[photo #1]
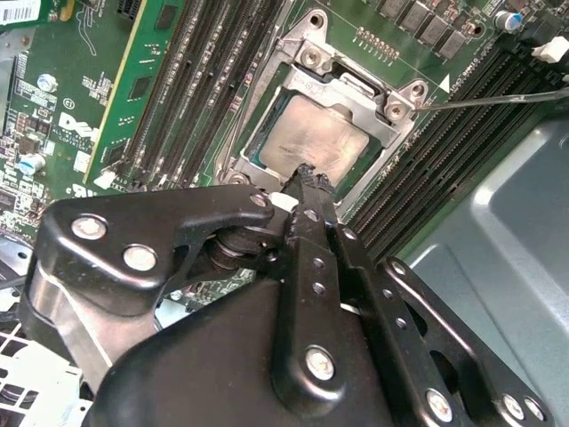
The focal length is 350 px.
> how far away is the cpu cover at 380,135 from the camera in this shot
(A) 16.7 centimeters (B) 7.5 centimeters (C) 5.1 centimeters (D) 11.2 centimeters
A
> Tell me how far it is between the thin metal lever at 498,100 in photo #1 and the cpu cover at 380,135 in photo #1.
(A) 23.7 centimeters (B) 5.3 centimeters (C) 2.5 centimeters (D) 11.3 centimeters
B
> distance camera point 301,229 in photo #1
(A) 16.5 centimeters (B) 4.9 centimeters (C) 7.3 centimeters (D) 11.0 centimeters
D
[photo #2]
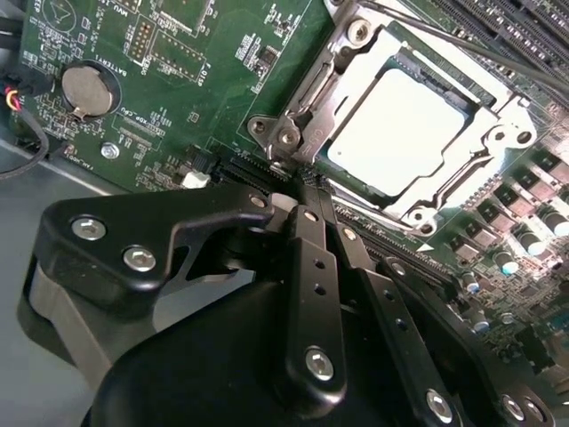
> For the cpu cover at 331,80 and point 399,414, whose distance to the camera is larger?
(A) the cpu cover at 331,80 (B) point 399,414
A
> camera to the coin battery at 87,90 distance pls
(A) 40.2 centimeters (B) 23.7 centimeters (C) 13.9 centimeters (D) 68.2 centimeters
C
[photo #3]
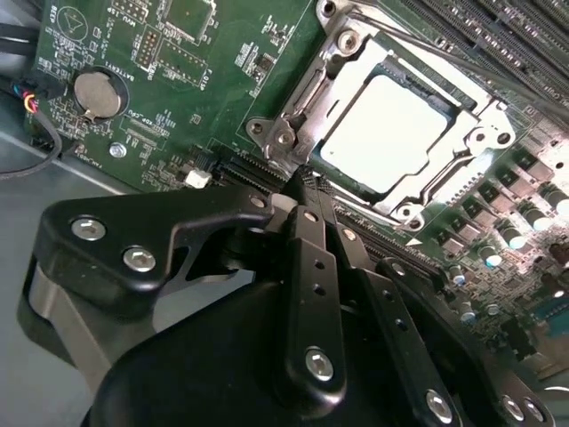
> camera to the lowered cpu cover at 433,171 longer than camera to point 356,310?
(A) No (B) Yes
B
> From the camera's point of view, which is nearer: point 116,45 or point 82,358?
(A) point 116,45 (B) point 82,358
B
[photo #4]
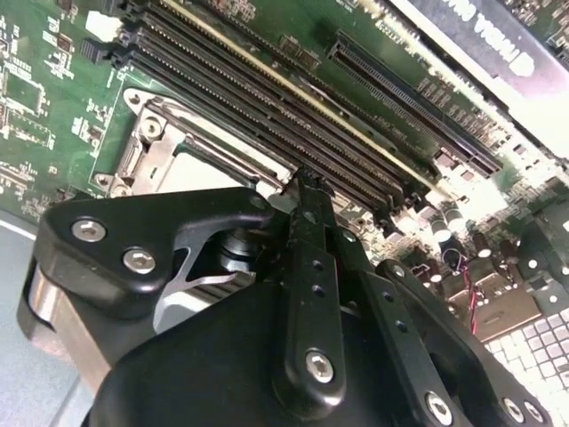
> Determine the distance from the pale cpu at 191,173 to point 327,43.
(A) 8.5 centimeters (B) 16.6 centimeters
A
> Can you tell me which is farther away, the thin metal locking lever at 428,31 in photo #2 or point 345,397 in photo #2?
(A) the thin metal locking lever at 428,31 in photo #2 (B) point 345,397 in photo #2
A
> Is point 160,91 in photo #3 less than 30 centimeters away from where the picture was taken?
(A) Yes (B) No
A
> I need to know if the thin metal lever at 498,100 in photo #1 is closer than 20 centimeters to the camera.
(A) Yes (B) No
A
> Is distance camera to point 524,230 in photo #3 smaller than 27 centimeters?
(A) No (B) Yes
B
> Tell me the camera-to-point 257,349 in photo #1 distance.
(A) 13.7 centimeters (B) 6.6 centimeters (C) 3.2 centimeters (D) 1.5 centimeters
B
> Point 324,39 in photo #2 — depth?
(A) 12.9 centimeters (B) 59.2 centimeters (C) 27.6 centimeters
A
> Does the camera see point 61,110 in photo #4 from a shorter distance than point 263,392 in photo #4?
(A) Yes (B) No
B
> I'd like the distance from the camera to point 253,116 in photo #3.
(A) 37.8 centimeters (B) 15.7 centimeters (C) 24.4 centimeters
B
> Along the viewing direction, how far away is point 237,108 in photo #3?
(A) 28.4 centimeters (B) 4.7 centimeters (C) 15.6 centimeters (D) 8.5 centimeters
C
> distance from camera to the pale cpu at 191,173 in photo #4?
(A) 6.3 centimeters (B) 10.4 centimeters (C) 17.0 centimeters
C
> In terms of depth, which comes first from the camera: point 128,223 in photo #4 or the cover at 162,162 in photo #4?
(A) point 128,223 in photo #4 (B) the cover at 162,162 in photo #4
A
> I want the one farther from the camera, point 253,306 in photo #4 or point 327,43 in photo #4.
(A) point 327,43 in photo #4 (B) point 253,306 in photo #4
A
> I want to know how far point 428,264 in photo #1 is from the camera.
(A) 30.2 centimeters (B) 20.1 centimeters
B
